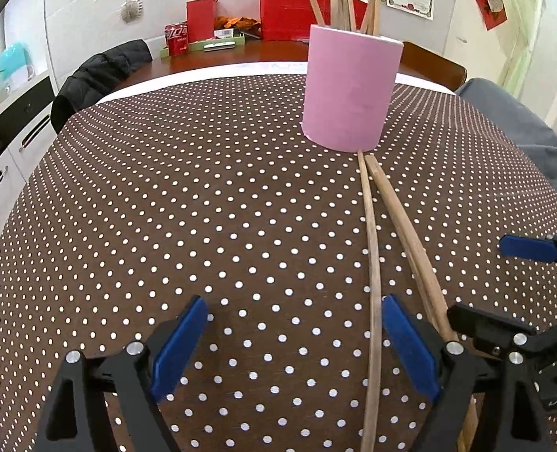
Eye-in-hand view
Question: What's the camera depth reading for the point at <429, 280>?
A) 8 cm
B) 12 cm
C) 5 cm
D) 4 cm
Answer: B)

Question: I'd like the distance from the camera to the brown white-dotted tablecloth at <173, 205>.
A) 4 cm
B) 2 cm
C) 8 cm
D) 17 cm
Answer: D)

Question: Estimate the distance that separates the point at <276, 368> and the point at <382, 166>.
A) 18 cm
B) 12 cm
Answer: A)

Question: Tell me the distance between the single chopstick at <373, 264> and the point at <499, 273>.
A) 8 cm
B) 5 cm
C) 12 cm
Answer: C)

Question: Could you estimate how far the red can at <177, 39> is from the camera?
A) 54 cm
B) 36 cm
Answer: A)

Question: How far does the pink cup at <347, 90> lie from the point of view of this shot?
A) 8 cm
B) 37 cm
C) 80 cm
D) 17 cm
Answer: D)

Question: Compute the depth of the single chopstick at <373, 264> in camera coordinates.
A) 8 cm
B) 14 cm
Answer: B)

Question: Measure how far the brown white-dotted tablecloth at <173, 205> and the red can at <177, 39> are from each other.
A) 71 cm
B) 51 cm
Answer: A)

